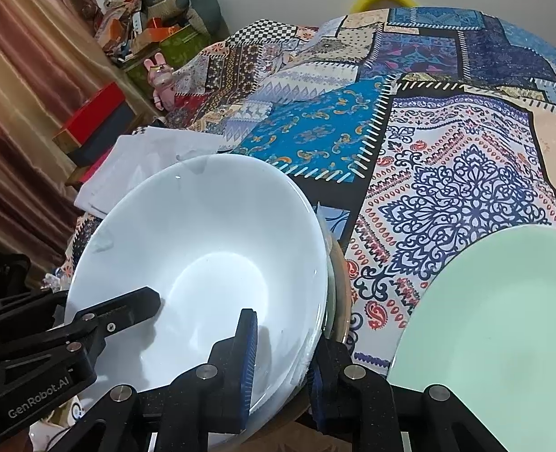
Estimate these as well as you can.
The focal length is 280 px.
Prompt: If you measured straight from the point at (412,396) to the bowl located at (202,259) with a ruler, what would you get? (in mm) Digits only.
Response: 133

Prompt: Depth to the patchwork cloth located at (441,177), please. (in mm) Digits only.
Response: 190

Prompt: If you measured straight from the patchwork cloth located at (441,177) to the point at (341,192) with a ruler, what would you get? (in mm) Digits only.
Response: 83

